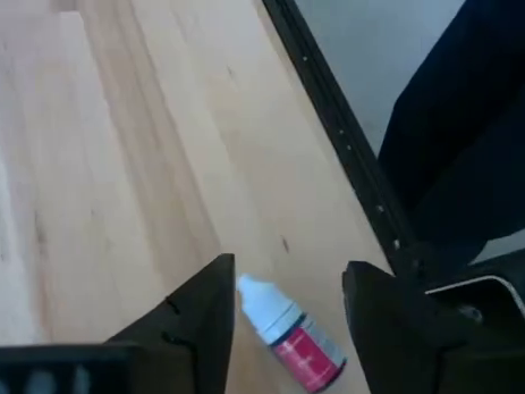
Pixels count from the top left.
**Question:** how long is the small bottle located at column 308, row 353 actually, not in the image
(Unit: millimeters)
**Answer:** 50 millimeters

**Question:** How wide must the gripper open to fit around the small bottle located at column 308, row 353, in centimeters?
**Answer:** 1.7 centimeters

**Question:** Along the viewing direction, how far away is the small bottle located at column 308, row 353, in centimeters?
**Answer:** 12.9 centimeters

